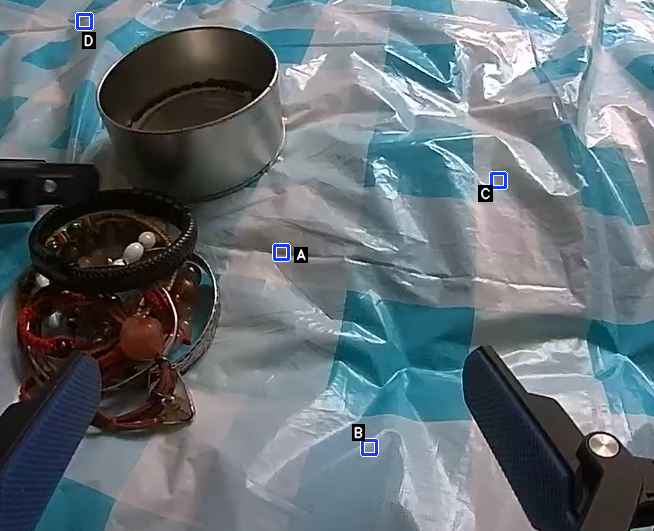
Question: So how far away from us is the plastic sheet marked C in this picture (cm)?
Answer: The plastic sheet marked C appears at a camera distance of 21.4 cm.

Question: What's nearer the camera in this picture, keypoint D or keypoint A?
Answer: Between keypoint D and keypoint A, the one more in the foreground is keypoint A.

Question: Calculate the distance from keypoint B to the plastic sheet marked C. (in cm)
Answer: A string stretched from keypoint B to the plastic sheet marked C would measure 14.5 cm.

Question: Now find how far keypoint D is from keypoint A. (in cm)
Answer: Keypoint D lies at a distance from keypoint A of about 35.1 cm.

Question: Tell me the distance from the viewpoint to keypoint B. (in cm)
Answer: Keypoint B appears at a camera distance of 14.4 cm.

